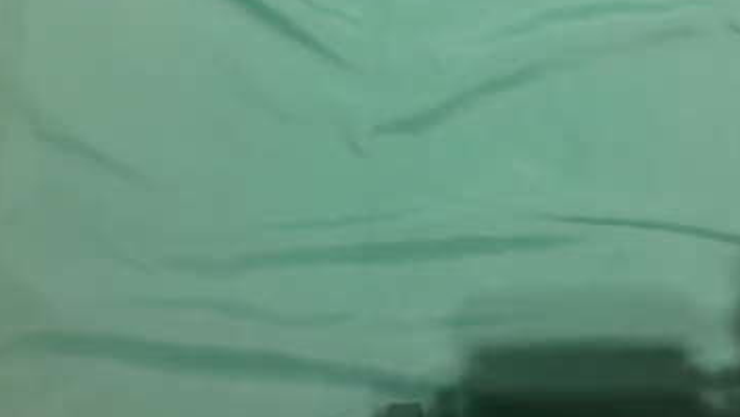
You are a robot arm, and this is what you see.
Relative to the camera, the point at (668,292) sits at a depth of 41 centimetres.
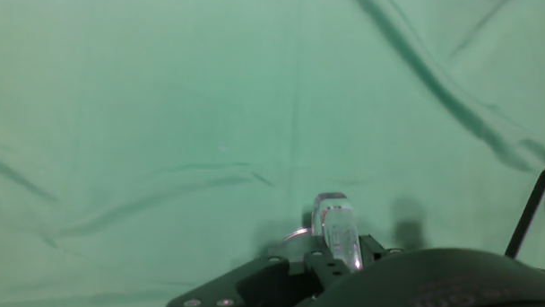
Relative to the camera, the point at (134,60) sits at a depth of 35 centimetres.
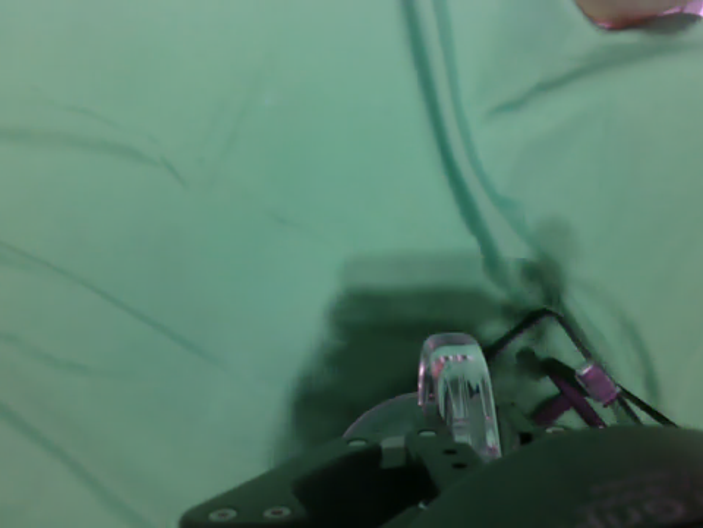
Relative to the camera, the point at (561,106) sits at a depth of 42 centimetres.
